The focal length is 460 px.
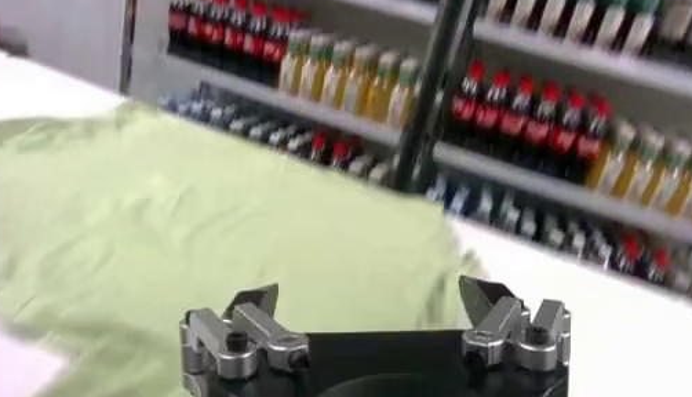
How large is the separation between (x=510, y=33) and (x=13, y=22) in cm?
280.1

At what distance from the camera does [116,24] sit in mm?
2375

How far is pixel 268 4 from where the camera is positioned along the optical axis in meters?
1.37

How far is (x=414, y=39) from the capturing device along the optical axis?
1.30 meters

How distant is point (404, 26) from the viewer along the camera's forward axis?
1301 mm

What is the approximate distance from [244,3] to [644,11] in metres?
1.05

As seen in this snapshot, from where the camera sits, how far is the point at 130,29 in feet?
4.90

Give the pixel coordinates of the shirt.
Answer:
(150, 224)

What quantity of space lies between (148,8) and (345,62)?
1.33 metres

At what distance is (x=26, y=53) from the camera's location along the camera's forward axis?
2.65 metres

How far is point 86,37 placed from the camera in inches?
97.55

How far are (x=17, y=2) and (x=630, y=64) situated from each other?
9.747 ft

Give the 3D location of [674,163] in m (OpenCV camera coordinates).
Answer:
(0.746, -0.080, 1.003)

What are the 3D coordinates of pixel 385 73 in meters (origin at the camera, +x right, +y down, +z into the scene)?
(0.105, -0.331, 1.207)

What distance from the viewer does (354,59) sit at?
1232mm
